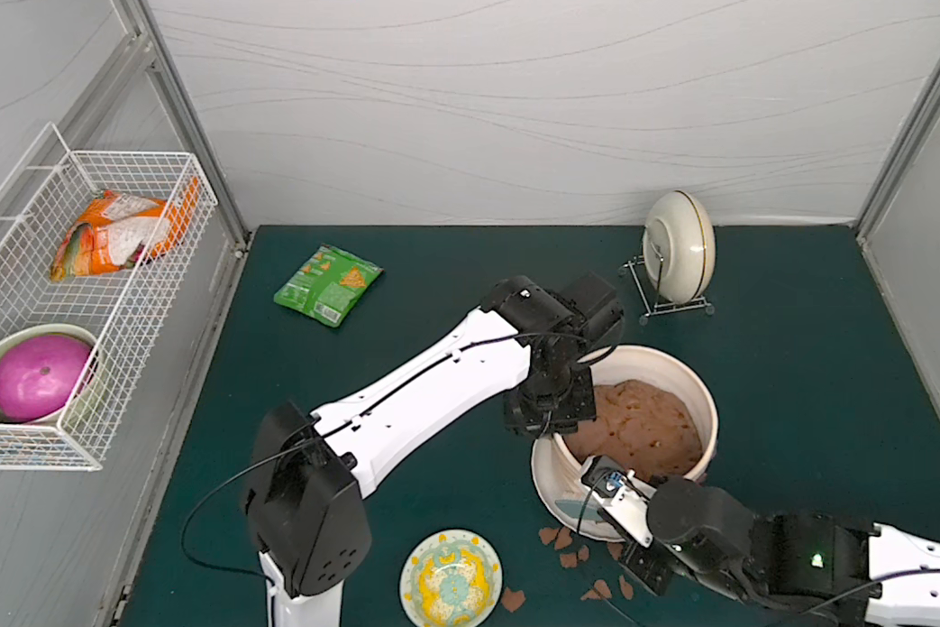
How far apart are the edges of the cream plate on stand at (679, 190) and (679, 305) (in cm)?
17.7
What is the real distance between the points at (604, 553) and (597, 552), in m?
0.008
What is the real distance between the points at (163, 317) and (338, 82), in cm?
50.2
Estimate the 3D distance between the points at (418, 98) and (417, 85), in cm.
3.5
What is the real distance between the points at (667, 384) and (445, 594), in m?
0.388
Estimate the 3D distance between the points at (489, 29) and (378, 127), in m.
0.260
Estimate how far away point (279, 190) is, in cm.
120.2
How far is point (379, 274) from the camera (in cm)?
115.1
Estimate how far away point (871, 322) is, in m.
1.118
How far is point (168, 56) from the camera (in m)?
0.988
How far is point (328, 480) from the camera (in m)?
0.450
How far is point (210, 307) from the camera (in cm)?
117.6
